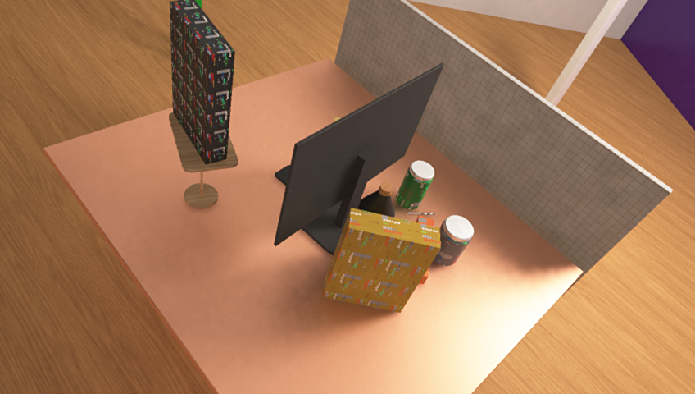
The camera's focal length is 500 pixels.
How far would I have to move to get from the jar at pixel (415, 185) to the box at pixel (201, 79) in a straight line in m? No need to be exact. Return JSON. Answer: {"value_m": 0.7}
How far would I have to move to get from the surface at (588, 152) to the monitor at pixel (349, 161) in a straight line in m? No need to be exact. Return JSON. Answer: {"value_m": 0.7}
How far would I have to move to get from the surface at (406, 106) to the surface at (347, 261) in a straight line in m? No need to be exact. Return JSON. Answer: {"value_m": 0.4}
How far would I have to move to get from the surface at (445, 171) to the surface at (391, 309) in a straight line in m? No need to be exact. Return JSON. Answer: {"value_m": 0.6}
